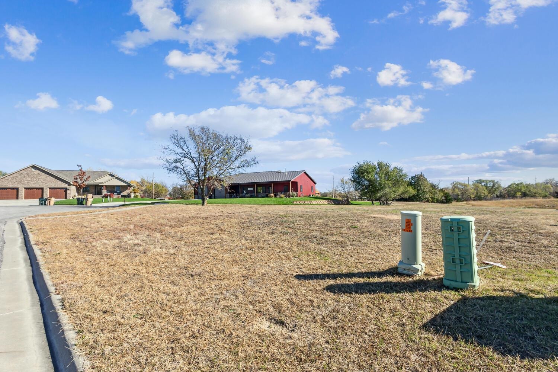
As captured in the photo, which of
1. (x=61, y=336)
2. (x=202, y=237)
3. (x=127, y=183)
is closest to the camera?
(x=61, y=336)

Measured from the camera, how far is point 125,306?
425cm

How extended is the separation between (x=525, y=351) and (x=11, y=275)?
361 inches

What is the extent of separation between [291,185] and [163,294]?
134 ft

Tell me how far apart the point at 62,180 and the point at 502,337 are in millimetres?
57406

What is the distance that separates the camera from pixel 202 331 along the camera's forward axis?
349cm

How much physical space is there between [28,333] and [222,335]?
275cm

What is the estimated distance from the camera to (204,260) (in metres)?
6.70

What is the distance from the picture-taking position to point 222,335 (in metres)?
3.39

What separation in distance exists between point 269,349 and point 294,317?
757mm

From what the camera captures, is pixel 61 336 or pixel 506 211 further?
pixel 506 211

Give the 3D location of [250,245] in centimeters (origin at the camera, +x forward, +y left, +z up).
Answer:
(791, 81, -167)

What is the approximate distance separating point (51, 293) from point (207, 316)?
10.3 ft

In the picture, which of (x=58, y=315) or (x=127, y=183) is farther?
(x=127, y=183)

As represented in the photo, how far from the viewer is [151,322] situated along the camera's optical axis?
12.3ft

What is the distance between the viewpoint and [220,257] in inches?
271

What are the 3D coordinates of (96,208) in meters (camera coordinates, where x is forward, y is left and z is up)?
(23.61, 15.22, -1.85)

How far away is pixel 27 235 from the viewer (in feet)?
34.4

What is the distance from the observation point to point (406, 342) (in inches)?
125

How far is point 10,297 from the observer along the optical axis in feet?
16.6

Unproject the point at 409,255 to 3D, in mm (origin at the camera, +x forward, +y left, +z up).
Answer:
(5277, -2429, -1296)

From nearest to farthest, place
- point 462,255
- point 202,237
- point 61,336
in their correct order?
point 61,336 → point 462,255 → point 202,237

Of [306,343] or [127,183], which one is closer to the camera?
[306,343]
